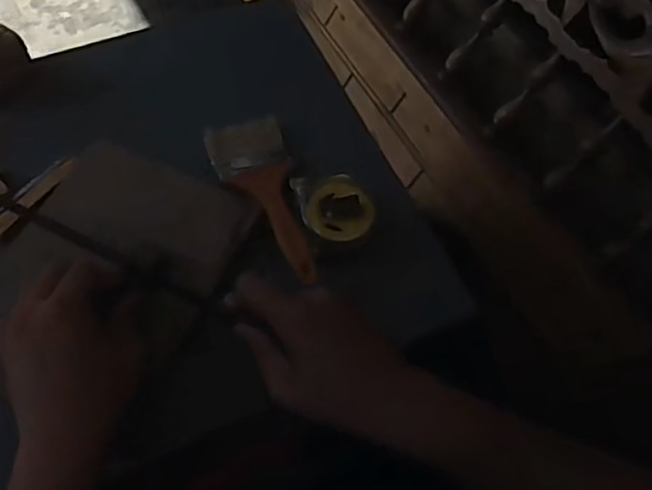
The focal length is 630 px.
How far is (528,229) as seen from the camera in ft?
2.501

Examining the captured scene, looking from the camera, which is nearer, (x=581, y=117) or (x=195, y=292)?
(x=195, y=292)

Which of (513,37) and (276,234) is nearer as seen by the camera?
(276,234)

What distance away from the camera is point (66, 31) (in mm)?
1359

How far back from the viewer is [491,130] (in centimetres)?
82.4

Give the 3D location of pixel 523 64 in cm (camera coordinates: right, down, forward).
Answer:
(26.5, -24.2, 85.1)

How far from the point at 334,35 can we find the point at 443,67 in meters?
0.209

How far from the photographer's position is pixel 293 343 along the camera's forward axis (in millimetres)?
418

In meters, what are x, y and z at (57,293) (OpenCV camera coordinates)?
(-0.171, 0.031, 0.403)

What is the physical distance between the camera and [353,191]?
52.8 cm

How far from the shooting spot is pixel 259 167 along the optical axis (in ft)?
1.808

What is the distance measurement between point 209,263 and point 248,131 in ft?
0.480

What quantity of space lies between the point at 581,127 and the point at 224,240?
0.537 m

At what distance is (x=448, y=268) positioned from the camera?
518 mm

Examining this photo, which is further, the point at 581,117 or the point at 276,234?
the point at 581,117

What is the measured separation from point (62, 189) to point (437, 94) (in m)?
0.534

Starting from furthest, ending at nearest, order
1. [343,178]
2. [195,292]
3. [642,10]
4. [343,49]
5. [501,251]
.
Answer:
1. [343,49]
2. [501,251]
3. [642,10]
4. [343,178]
5. [195,292]

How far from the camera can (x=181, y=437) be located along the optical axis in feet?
1.550

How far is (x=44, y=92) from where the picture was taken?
579 mm

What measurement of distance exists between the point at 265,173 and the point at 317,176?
0.046 meters

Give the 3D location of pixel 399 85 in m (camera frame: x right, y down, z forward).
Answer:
(0.106, -0.229, 0.912)

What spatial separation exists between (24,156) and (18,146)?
1.1cm

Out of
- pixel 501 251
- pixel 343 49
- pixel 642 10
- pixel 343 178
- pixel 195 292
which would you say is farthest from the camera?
pixel 343 49
